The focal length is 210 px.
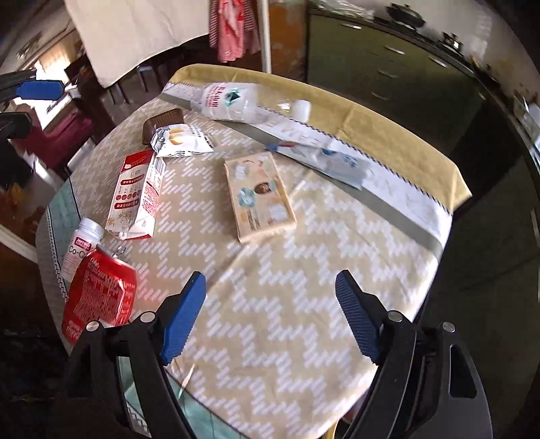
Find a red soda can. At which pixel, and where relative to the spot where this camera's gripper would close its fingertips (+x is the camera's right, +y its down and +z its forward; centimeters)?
[98, 296], offset (-15.9, 3.2, 0.6)

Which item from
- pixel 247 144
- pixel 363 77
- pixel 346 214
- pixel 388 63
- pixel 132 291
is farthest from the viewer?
pixel 363 77

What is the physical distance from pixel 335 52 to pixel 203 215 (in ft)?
5.43

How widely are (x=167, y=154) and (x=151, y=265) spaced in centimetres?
13.7

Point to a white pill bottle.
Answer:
(80, 246)

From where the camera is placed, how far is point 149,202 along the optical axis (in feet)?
0.69

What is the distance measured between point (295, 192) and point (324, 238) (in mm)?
61

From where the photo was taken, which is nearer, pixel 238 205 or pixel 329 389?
pixel 329 389

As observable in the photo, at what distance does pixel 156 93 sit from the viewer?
182.1cm

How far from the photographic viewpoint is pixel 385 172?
23.2 centimetres

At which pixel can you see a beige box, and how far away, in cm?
[259,195], 21.5 cm

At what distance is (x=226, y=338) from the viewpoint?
0.538 ft

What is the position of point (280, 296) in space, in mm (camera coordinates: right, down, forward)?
(11, 66, 180)

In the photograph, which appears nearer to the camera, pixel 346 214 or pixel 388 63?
pixel 346 214

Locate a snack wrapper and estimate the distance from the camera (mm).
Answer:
[179,139], 232 mm

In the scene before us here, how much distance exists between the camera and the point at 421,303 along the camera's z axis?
17.0cm

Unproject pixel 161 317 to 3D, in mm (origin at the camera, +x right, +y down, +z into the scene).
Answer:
(-44, 39, 72)

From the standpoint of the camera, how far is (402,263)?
7.24 inches

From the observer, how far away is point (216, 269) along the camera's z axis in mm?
194

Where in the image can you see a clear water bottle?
(243, 101)

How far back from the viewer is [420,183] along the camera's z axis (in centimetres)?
21.7

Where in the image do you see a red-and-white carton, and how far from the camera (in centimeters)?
[138, 195], 19.9 centimeters

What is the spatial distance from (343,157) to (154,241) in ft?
0.76
